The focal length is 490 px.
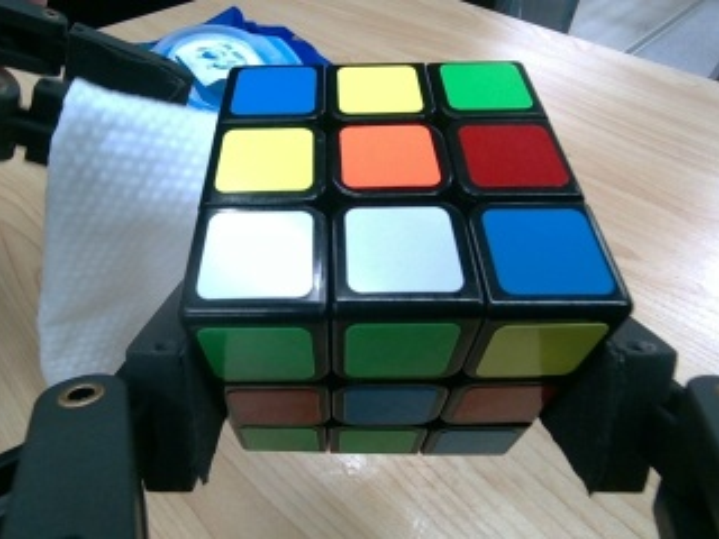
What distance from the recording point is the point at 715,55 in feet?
6.483

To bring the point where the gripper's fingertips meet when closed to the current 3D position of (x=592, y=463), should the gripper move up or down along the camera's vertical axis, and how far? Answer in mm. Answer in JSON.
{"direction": "down", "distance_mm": 24}

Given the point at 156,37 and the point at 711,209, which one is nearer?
the point at 711,209

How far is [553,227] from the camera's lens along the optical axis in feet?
0.241

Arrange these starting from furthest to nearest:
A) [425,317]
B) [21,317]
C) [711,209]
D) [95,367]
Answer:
1. [711,209]
2. [21,317]
3. [95,367]
4. [425,317]

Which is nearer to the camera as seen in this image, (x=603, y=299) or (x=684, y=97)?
(x=603, y=299)

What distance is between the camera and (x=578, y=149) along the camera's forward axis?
32.9 centimetres

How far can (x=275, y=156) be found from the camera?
79 mm

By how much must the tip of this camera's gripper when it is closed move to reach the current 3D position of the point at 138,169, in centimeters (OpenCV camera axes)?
(-6.5, -3.5, 2.1)

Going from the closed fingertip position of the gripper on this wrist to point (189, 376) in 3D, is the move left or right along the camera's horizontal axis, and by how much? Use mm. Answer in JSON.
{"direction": "left", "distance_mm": 27}

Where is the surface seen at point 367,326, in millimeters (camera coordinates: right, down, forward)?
(1, 8, 66)

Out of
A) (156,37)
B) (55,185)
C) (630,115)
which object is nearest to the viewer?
(55,185)

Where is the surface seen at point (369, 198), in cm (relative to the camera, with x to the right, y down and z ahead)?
(0.1, -1.1, 7.5)

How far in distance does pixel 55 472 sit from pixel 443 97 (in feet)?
0.265

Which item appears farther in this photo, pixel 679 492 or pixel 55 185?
pixel 55 185

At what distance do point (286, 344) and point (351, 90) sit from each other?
4.9 cm

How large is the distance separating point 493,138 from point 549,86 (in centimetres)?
35.2

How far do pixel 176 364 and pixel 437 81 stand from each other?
0.067 meters

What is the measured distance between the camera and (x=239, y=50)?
306 millimetres

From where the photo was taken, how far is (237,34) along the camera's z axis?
321 millimetres

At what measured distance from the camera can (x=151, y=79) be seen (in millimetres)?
161

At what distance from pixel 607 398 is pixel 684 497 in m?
0.015

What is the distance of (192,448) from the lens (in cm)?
7.0

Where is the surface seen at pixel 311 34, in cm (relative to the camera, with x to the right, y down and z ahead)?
(-4.4, -21.3, 43.9)

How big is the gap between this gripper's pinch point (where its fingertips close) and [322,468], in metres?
0.095

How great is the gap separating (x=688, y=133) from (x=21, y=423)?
0.426 meters

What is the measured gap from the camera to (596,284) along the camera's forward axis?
69 mm
